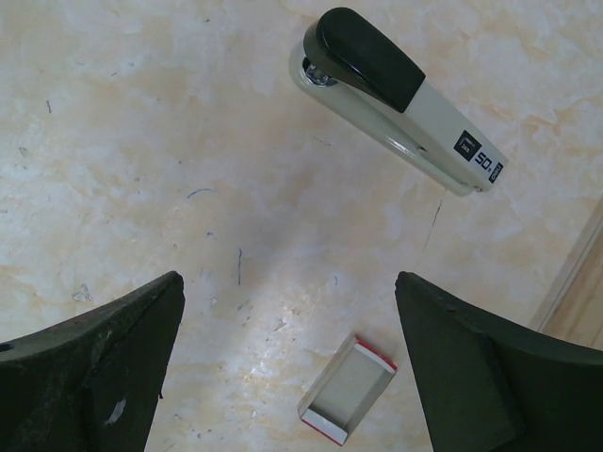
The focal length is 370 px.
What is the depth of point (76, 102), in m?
0.224
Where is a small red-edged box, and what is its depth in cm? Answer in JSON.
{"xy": [359, 372], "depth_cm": 26.0}
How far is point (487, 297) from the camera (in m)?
0.271
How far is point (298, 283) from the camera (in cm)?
25.1
